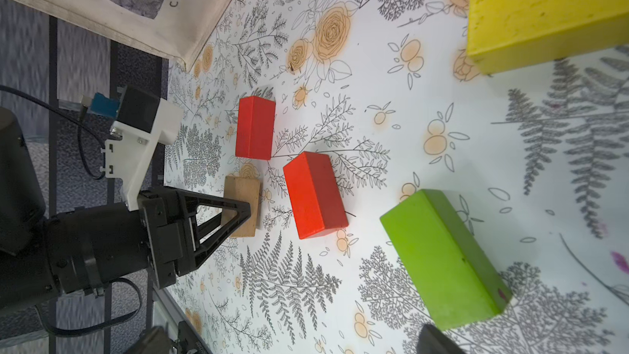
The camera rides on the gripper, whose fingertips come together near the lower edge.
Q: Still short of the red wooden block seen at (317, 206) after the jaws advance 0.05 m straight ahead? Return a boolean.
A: true
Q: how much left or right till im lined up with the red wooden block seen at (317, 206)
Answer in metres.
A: right 0.020 m
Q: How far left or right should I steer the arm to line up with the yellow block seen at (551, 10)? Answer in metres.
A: right 0.101 m
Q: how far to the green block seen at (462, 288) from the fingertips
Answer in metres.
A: approx. 0.085 m
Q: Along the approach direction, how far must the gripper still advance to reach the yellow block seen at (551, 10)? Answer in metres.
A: approx. 0.057 m
